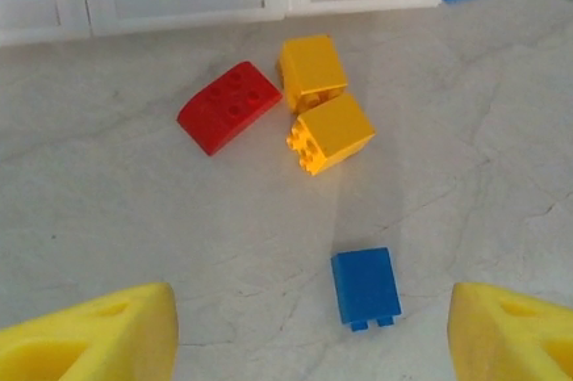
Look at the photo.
> With y measured downward from the top of the image, whose center has the lower y number, the loose blue brick seen at (367, 288) or the loose red brick seen at (229, 108)?
the loose red brick
> Would moving the loose blue brick seen at (367, 288) leftward in the camera view bring it horizontally closer to the loose red brick seen at (229, 108)?
yes
> If the arms must not cross, with one working from the image's left and the other from its right, which object goes to the right arm, the loose red brick seen at (229, 108) or the loose blue brick seen at (367, 288)?
the loose blue brick
